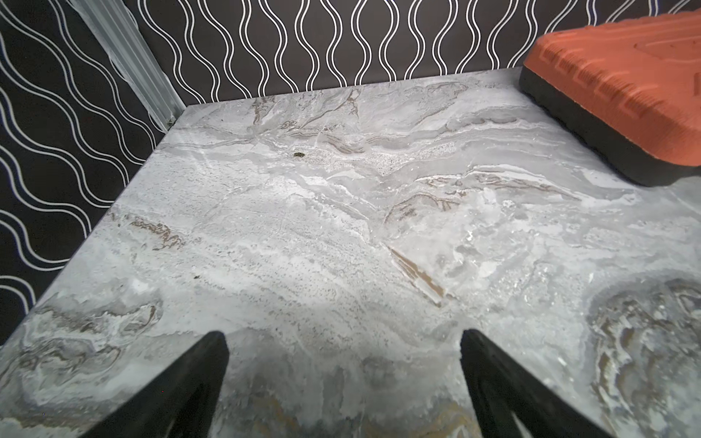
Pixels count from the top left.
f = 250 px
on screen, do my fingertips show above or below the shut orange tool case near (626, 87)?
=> below
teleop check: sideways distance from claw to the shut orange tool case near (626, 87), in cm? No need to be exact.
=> 23 cm to the right
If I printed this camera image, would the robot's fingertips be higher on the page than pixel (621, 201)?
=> no
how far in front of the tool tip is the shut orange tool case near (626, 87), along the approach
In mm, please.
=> 152 mm
